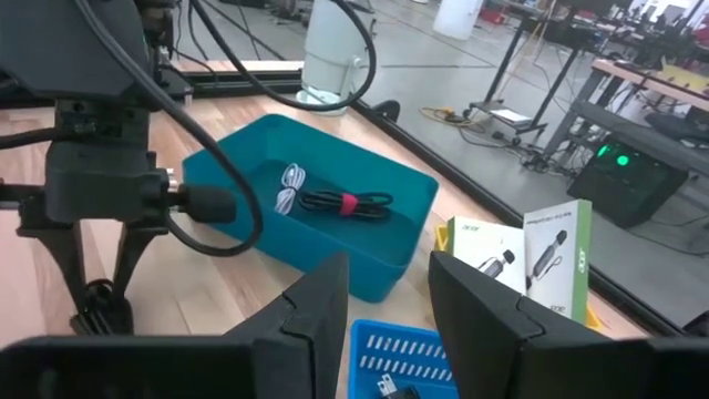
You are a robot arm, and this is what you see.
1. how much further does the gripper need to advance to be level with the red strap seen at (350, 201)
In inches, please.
12.8 in
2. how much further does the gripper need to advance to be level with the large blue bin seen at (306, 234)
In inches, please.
8.3 in
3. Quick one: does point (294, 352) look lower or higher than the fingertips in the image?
Lower
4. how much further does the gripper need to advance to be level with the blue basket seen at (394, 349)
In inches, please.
5.2 in
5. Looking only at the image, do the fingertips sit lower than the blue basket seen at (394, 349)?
No
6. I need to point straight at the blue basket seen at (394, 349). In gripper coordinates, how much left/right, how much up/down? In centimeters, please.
Right 2.0 cm / down 15.4 cm
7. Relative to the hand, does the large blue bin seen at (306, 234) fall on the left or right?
Left
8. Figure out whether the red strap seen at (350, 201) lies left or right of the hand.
Left
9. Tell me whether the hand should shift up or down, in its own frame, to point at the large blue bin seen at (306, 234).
Down
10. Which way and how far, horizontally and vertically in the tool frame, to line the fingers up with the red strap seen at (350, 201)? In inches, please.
Left 0.7 in / down 3.9 in
